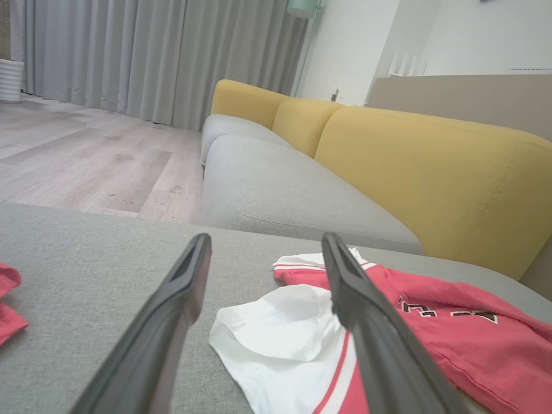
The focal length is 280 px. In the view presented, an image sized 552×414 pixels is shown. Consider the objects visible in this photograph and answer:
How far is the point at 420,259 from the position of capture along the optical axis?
532 millimetres

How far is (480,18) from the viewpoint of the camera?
4.769 ft

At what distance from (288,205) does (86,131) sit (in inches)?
84.53

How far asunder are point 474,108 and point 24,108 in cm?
318.3

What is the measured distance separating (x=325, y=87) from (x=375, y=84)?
31.43 inches

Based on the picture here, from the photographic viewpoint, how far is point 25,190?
105.5cm

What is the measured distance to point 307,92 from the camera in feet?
9.771

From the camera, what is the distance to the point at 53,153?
1.506 metres

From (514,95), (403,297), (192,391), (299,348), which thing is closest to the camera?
(192,391)

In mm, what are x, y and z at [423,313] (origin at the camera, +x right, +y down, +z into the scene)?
(162, 118, 307)

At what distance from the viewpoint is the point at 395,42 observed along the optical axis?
1752 millimetres

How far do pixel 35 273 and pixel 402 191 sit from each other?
949 millimetres

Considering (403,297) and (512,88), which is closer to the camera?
(403,297)

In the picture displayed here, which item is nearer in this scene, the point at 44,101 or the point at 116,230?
the point at 116,230

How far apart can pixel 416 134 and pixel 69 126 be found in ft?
7.936

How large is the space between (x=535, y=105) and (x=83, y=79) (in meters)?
3.780

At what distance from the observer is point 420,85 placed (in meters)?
1.414

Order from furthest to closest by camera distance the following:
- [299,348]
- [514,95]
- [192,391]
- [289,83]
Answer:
[289,83] → [514,95] → [299,348] → [192,391]

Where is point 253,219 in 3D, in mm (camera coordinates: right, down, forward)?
(-48, 27, 601)

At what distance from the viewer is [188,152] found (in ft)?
7.752

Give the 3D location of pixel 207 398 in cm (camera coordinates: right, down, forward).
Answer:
(-4.4, 12.4, 17.2)

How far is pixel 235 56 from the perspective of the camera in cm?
327.2

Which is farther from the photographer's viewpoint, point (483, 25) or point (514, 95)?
point (483, 25)
